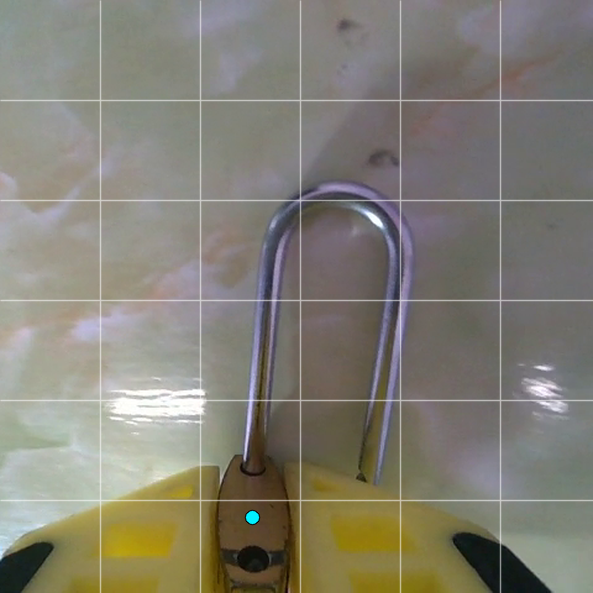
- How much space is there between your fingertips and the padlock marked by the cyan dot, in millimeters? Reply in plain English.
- That's about 11 millimetres.
